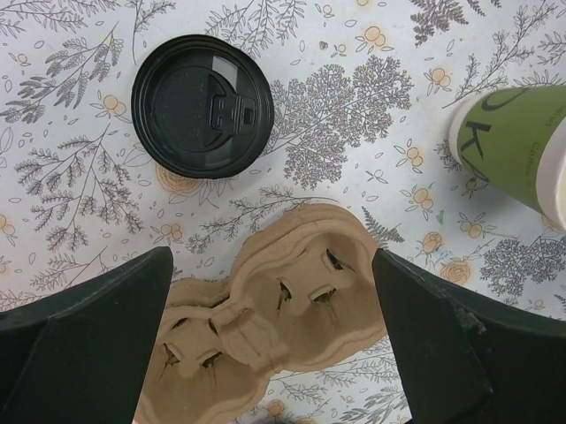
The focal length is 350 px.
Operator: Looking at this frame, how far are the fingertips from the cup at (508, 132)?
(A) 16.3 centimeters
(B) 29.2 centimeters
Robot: (A) 16.3 centimeters
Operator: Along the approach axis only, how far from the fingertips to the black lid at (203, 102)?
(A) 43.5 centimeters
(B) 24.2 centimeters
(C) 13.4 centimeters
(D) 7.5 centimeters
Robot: (C) 13.4 centimeters
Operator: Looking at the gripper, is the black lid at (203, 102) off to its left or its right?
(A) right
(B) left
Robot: (B) left
